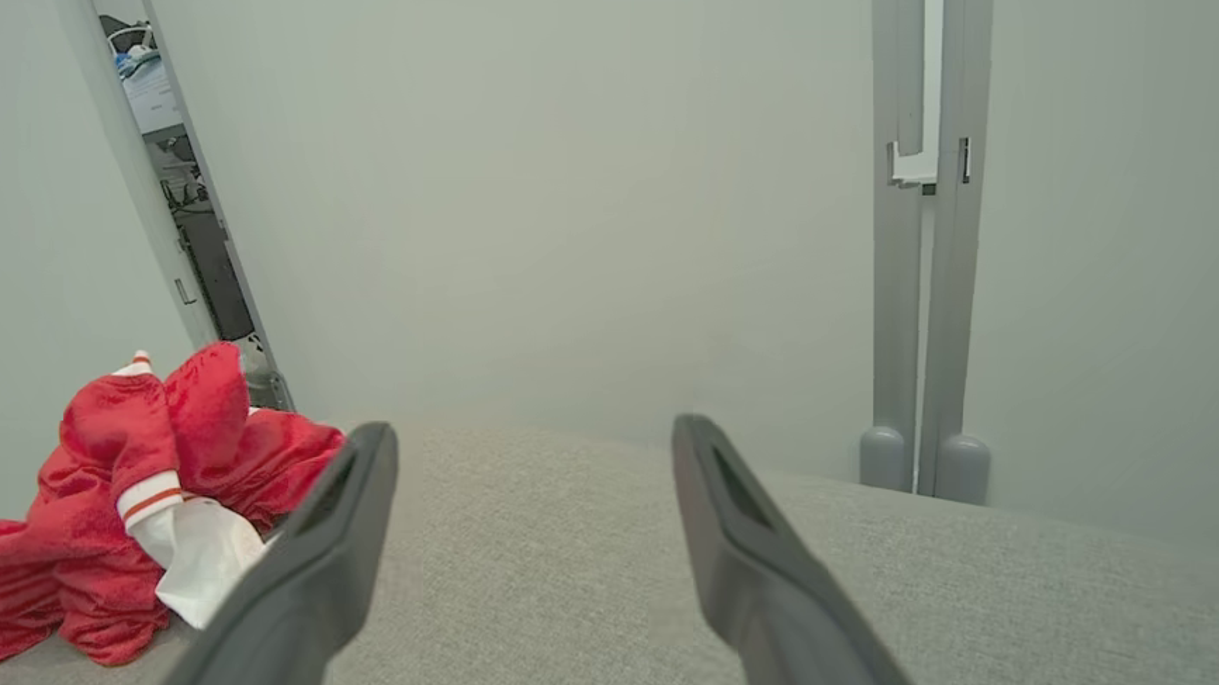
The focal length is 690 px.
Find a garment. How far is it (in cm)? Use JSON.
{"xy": [166, 440], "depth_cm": 34.7}
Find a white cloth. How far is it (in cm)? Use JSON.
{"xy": [204, 543], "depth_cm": 34.7}
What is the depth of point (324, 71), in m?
0.909
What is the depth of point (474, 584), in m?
0.352
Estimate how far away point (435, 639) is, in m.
0.320
